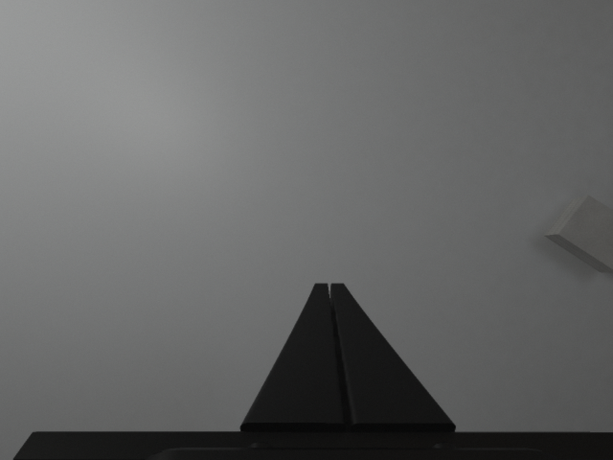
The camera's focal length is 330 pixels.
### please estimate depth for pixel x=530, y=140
Pixel x=530, y=140 sits about 220 millimetres away.

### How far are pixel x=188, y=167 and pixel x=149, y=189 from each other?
Best guess: 36 millimetres.

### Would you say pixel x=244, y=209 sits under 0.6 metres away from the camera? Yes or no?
Yes.

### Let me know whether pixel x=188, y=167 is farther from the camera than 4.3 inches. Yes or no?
Yes.

